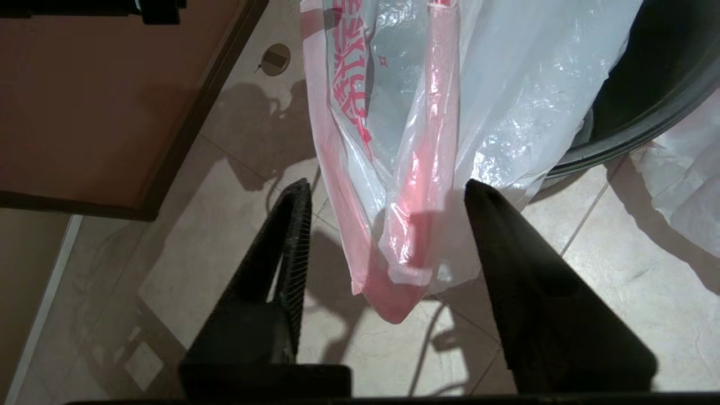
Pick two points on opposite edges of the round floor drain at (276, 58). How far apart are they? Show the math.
True size ≈ 5.7 cm
Edges: (266, 74), (285, 45)
Size in the image = √((285 − 266)² + (74 − 45)²) = 35 px
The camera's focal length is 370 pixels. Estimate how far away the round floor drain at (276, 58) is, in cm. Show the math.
Depth = focal length × true size ÷ size in the image = 370 × 5.7 ÷ 35 = 60.3 cm
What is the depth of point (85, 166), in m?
0.552
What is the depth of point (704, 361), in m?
0.353
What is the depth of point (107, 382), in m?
0.669
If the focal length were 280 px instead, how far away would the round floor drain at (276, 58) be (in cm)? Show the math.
Depth = focal length × true size ÷ size in the image = 280 × 5.7 ÷ 35 = 45.6 cm
